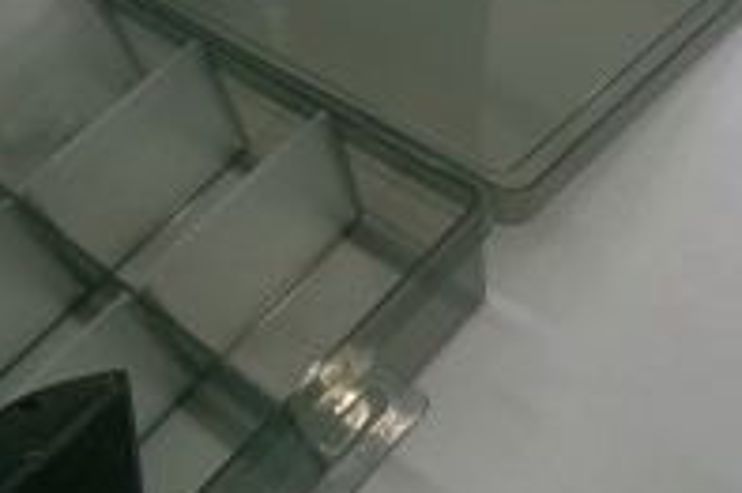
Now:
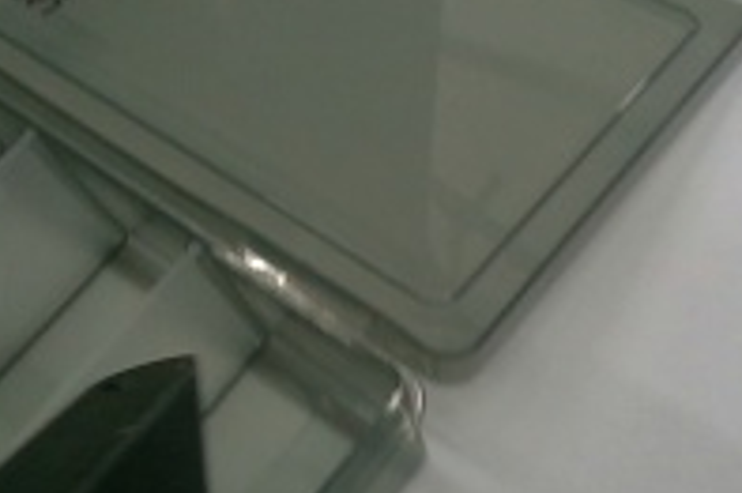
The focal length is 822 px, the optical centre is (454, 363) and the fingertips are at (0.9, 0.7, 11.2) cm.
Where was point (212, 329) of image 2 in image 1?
[318, 201]
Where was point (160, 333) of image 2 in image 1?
[273, 204]
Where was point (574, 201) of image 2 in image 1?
[605, 111]
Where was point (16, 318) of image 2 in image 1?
[158, 201]
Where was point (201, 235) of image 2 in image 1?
[324, 107]
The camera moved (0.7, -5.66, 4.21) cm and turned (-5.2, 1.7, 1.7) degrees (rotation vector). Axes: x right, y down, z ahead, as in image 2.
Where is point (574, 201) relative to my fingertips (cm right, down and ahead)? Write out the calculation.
Same point in image 1: (605, 111)
Lens distortion: small
Corrected for the turn = (605, 111) rotated by (5.2, -1.7, -1.7) degrees = (576, 24)
Shift in y = 24 - 201 = -177 px
Pixels from centre = 24 - 363 = -339 px
Depth = (focal length * move down - pixels from centre * move ahead) / shift = (822 * (-5.66) - (-339) * 4.21) / (-177) = (-4652.52 - (-1427.19)) / (-177) = -3225.33 / (-177) = 18.2 cm
Right of the camera = (x - centre x) * depth / focal length = (574 - 454) * 18.2 / 822 = 2.7 cm
Down from the camera = (y - centre y) * depth / focal length = (201 - 363) * 18.2 / 822 = -3.6 cm
Offset = (right, down, depth) - fingertips = (2.7, -3.6, 18.2) - (0.9, 0.7, 11.2) = (1.8, -4.3, 7.0) cm
Between the fingers? no
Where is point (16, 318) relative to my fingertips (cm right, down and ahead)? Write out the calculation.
Same point in image 1: (158, 201)
Lens distortion: small
Corrected for the turn = (158, 201) rotated by (5.2, -1.7, -1.7) degrees = (117, 129)
Shift in y = 129 - 318 = -189 px
Pixels from centre = 129 - 363 = -234 px
Depth = (focal length * move down - pixels from centre * move ahead) / shift = (822 * (-5.66) - (-234) * 4.21) / (-189) = (-4652.52 - (-985.14)) / (-189) = -3667.38 / (-189) = 19.4 cm
Right of the camera = (x - centre x) * depth / focal length = (16 - 454) * 19.4 / 822 = -10.3 cm
Down from the camera = (y - centre y) * depth / focal length = (318 - 363) * 19.4 / 822 = -1.1 cm
Offset = (right, down, depth) - fingertips = (-10.3, -1.1, 19.4) - (0.9, 0.7, 11.2) = (-11.2, -1.8, 8.2) cm
Between the fingers? no
